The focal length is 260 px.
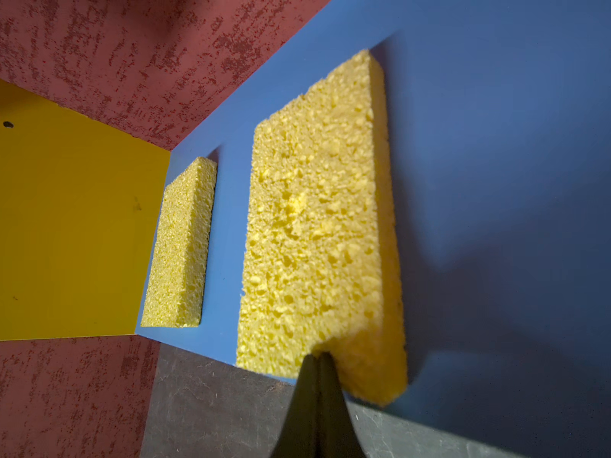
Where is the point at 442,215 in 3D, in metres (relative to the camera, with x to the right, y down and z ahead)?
(0.045, -0.004, 0.083)

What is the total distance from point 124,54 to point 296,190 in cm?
39.1

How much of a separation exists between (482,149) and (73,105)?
2.050 feet

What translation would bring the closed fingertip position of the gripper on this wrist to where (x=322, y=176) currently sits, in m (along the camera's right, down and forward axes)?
(0.006, -0.068, 0.010)

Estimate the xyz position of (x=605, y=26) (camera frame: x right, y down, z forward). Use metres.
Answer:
(0.078, -0.049, 0.063)

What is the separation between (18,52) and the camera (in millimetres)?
358

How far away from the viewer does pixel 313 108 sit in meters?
0.12

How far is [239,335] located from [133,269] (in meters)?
0.22

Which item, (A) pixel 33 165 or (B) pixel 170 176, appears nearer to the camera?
(A) pixel 33 165

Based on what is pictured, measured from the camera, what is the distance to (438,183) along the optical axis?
0.09 m

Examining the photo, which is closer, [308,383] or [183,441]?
[308,383]

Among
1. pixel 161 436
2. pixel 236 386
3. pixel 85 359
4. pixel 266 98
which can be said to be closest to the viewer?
pixel 266 98

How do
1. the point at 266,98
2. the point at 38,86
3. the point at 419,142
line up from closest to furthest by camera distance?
the point at 419,142 < the point at 266,98 < the point at 38,86

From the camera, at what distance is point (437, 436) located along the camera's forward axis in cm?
19.4

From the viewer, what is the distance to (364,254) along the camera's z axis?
8.6cm

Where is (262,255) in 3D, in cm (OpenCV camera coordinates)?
(-2.0, 1.2, 12.2)

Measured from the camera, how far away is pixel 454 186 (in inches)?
3.24

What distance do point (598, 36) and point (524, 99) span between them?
19 mm

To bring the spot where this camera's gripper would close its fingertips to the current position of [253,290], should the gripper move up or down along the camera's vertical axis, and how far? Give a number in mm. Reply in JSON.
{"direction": "up", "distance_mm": 21}

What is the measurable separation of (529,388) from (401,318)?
3.4 centimetres

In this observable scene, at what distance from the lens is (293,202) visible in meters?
0.12

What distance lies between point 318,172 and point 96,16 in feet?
1.23

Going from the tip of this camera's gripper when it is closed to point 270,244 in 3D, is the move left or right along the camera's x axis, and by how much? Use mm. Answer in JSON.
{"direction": "left", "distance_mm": 18}

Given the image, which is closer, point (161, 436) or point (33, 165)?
point (33, 165)

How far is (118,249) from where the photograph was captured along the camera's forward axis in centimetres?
27.5

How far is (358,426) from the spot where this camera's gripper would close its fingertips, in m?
0.19

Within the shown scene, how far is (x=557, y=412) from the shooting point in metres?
0.06
